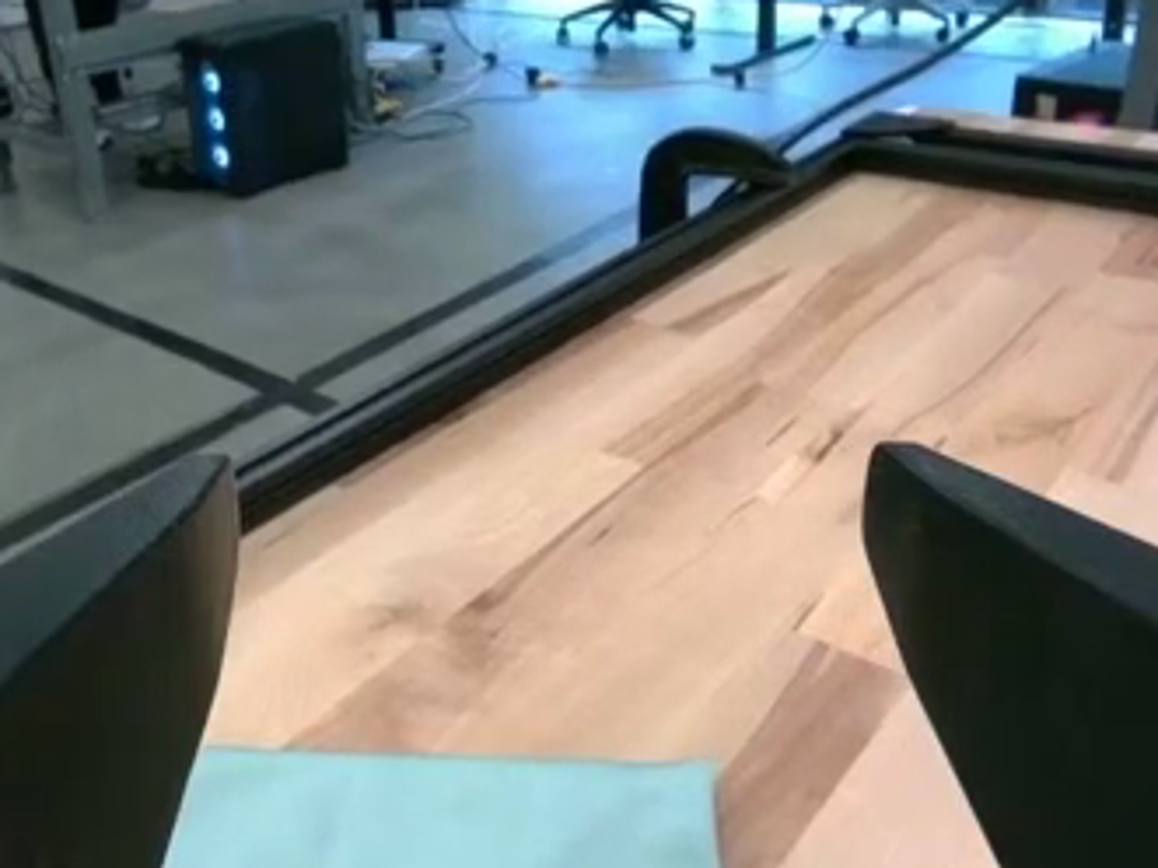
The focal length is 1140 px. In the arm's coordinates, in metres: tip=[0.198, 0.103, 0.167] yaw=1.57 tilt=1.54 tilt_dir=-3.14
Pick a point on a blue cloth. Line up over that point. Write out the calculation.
Blue cloth: pixel (327, 834)
Where the gripper would land: below the picture
Offset right in the picture ≈ -0.047 m
Offset up in the picture ≈ 0.129 m
Picture right, in the arm's axes = (cos(yaw), sin(yaw)) = (cos(1.57), sin(1.57)) = (0.001, 1.000)
Picture up, in the arm's axes = (-sin(yaw), cos(yaw)) = (-1.000, 0.001)
Move = offset right × picture right + offset up × picture up = -0.047 × (0.001, 1.000) + 0.129 × (-1.000, 0.001) = (-0.129, -0.047) m
New position = tip + move = (0.198, 0.103) + (-0.129, -0.047) = (0.069, 0.056) m
Distance to move = √((-0.129)² + (-0.047)²) = 0.137 m
Lined up before the move (within 0.02 m)? 0.137 ≥ 0.02, so no
